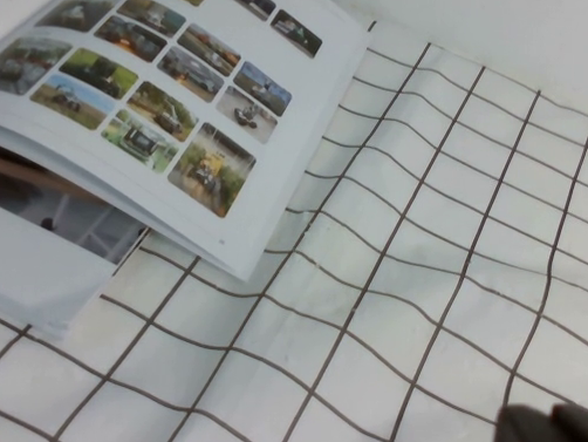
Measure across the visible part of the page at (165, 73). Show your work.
Physical size ≈ 18.8 cm
Edges: (47, 13), (314, 149)
Size in pixels = √((314 − 47)² + (149 − 13)²) = 300 px
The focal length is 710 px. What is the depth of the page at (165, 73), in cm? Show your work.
Depth = focal length × physical size ÷ size in pixels = 710 × 18.8 ÷ 300 = 44.5 cm
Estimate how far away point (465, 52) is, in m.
0.556
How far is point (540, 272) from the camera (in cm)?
43.6
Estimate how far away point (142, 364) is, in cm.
34.5
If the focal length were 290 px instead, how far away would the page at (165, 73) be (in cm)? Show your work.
Depth = focal length × physical size ÷ size in pixels = 290 × 18.8 ÷ 300 = 18.2 cm
